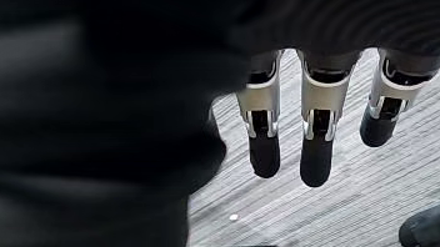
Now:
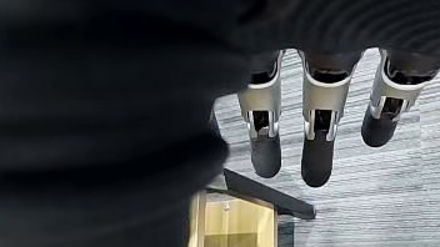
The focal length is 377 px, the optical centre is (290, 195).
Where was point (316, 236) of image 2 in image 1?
out of view
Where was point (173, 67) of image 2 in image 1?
on the gripper
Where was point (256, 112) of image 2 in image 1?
on the gripper
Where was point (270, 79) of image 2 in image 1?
on the gripper
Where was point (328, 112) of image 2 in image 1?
on the gripper
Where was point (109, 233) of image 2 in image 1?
on the gripper
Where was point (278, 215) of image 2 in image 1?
out of view
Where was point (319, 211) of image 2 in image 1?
out of view
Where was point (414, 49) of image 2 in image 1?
on the gripper
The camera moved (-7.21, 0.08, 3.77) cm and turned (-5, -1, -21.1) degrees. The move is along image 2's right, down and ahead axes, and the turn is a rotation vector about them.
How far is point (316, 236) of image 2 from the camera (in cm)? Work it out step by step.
In image 1: out of view, so can't triangulate
Estimated depth ≈ 65.5 cm
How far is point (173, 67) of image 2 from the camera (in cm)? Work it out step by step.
In image 1: it moves with the camera, so can't triangulate
Estimated depth ≈ 4.5 cm
